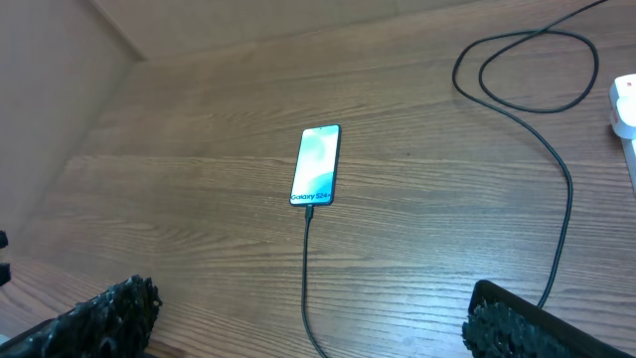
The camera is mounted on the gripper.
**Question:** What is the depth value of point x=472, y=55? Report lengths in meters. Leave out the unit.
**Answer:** 0.563

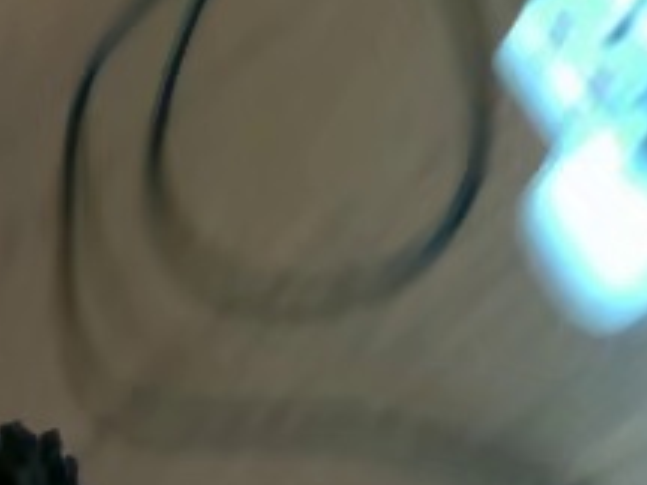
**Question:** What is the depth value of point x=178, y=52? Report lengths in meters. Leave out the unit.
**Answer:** 0.423

